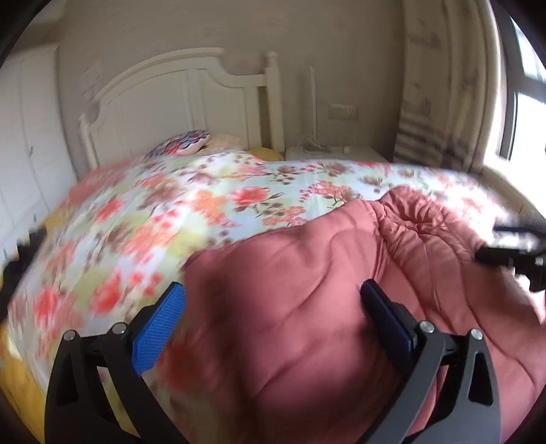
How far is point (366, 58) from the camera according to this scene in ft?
2.70

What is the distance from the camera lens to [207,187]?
15.71 inches

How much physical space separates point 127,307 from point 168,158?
0.41 m

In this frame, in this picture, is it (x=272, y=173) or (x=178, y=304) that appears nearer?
(x=178, y=304)

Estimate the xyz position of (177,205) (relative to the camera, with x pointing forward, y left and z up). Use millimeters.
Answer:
(333, 160, 33)

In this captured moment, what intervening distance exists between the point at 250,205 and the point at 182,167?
0.633 feet

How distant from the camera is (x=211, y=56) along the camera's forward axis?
2.801 ft

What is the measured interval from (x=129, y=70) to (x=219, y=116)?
0.76 metres

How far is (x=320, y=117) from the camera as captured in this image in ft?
3.52

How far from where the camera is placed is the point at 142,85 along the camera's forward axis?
0.92 m

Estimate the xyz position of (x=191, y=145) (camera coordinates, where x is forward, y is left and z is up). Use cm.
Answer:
(86.6, 36.6, 36.3)

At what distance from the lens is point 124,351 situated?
0.05 m

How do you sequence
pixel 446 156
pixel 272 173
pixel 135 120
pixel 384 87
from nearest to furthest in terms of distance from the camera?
pixel 272 173 → pixel 446 156 → pixel 384 87 → pixel 135 120

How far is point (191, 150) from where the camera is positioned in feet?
2.90

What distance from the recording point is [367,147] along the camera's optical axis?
44.77 inches

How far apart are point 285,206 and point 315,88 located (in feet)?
3.17

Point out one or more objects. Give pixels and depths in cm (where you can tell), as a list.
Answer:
- folded pink quilted coat (307, 289)
- flowered bedspread (204, 205): 35.9 cm

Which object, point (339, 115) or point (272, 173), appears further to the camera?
point (339, 115)
